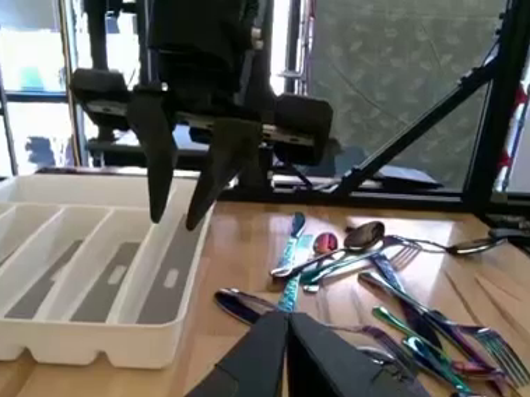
TCP to the white compartmented tray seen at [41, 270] along tool axis:
353 millimeters
the white compartmented tray horizontal side vs hand:
left
